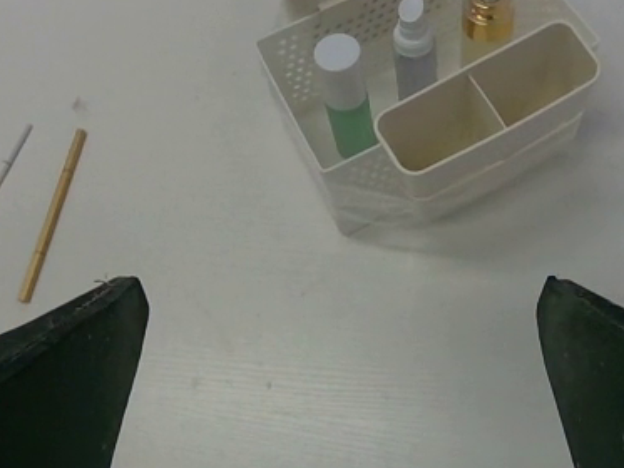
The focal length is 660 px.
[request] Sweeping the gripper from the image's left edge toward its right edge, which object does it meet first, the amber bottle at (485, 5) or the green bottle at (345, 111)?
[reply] the green bottle
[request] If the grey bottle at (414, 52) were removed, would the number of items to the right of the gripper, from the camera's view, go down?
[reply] yes
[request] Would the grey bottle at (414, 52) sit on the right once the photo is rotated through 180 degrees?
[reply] no
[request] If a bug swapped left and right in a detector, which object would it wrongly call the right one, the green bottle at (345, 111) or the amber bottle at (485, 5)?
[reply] the green bottle
